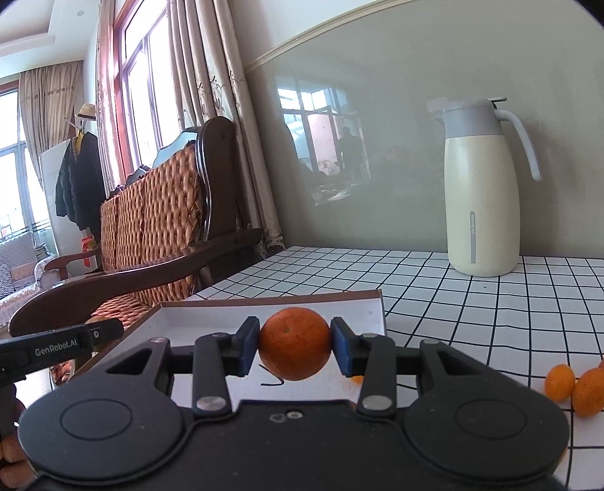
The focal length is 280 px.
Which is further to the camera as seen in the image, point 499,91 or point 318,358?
point 499,91

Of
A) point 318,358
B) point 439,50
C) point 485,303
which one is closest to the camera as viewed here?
point 318,358

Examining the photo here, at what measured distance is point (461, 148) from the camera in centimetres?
34.3

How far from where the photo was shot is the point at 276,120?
71.0 cm

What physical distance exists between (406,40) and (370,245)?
482 mm

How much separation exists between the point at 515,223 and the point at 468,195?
96mm

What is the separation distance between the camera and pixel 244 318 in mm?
372

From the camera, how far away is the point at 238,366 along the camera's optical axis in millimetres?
92

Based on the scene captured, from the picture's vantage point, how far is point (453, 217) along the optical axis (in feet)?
1.27

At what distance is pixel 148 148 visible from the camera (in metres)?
1.51

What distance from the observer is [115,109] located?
1562 millimetres

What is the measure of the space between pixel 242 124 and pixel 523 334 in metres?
0.78

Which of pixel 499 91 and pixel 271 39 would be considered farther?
pixel 271 39

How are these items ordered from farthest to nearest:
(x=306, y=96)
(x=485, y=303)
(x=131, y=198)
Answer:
1. (x=131, y=198)
2. (x=306, y=96)
3. (x=485, y=303)

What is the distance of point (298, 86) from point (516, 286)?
651 mm

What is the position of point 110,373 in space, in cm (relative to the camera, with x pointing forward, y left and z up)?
(6.4, 5.4, -3.4)

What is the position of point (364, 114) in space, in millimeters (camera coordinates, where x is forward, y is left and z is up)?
(553, -148, 314)

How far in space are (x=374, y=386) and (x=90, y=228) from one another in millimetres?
2478

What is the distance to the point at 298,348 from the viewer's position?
114 mm

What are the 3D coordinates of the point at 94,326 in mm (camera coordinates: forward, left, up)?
(153, 138, -47)

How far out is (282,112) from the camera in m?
0.69

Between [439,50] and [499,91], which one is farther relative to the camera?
[439,50]

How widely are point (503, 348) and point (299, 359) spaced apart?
0.24m
